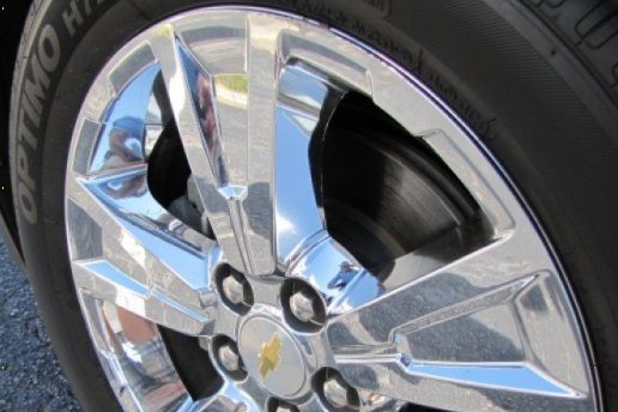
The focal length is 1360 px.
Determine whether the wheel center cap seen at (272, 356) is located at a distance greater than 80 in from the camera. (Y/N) N.
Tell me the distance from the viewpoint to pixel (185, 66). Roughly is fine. 97 cm or so.
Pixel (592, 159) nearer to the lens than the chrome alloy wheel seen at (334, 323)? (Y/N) Y.
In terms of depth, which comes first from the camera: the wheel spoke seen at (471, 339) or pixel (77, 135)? The wheel spoke seen at (471, 339), by the look of it.
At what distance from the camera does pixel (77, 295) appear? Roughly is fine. About 113 cm from the camera.
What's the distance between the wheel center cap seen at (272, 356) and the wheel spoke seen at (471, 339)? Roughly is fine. ~17 cm
